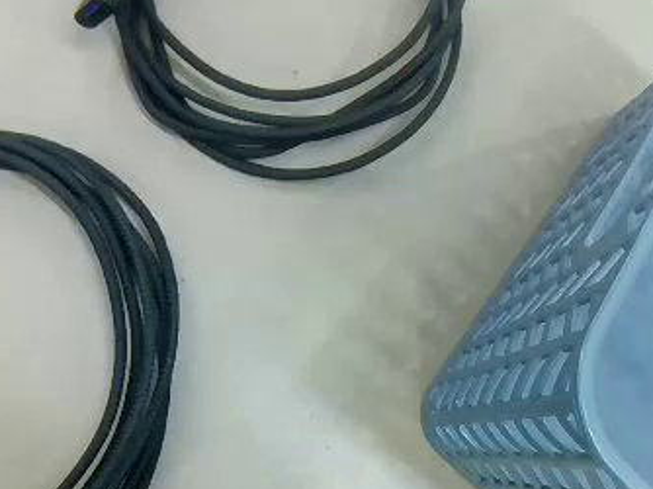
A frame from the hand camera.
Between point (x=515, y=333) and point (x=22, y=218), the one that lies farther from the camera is point (x=22, y=218).
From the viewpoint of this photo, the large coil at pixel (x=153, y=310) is two hundred thirty-eight millimetres away.
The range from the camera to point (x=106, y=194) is two hundred forty-five millimetres.
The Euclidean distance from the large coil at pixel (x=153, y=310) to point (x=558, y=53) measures two hundred twenty-seven millimetres.
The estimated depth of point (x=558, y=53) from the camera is three hundred twenty-seven millimetres.
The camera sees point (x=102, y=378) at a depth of two hundred thirty-nine millimetres.
